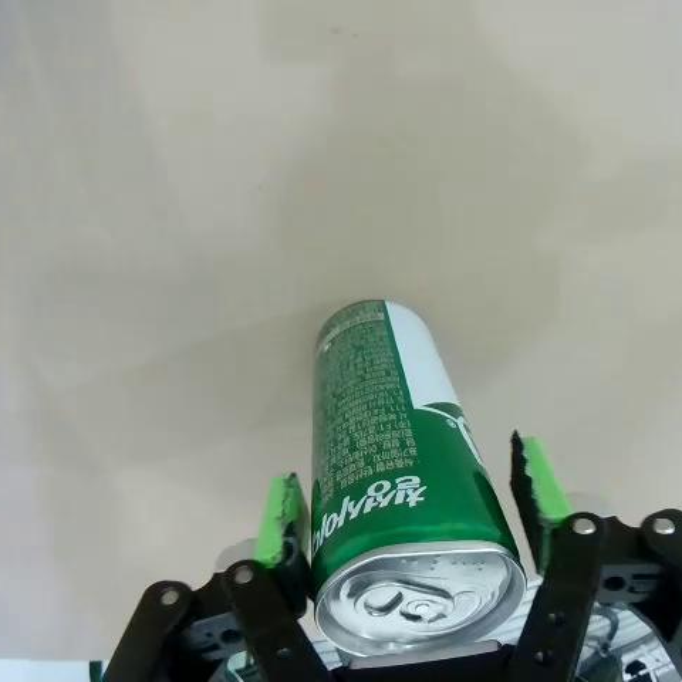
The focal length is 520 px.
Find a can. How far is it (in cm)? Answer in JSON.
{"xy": [418, 569], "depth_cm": 10.2}
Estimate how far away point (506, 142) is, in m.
0.19
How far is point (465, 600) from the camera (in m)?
0.11
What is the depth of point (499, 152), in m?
0.19
